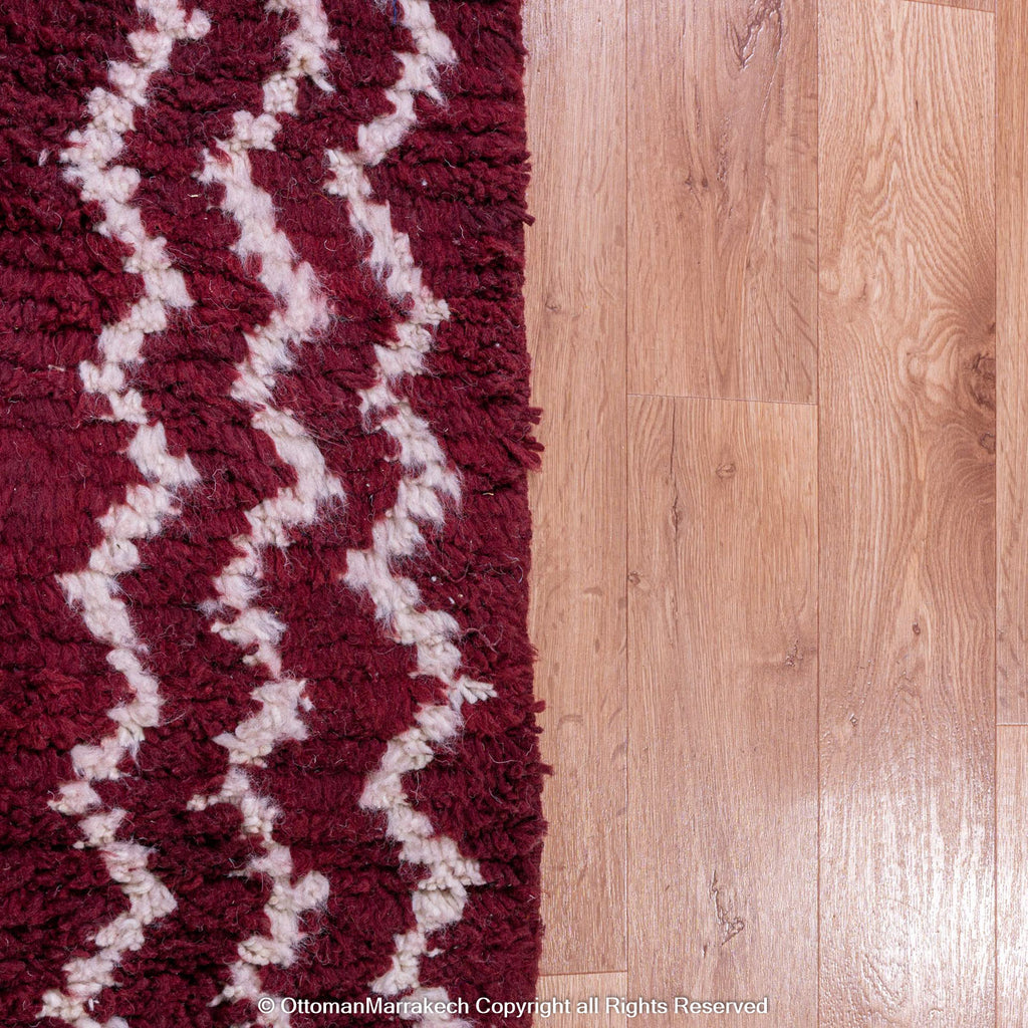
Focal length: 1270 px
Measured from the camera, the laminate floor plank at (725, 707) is 1.3 m away.
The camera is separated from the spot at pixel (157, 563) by 1.1 m.
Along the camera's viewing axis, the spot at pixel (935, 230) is 1.3 m out.
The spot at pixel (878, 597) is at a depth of 1.3 m.
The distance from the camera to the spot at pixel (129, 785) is 1.1 m.
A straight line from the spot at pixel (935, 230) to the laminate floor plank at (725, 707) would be 0.5 m long.
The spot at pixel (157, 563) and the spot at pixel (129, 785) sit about 0.2 m from each other.
